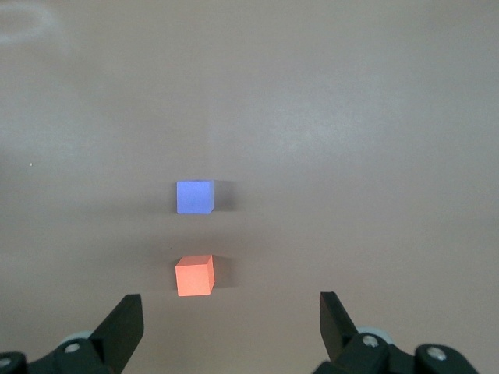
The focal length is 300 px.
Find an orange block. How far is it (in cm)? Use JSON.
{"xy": [195, 273], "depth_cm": 57.1}
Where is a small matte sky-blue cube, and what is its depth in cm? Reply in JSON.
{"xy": [195, 194], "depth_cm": 55.2}
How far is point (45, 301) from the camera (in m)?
0.649
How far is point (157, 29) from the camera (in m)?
0.577
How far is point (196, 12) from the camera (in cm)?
57.2
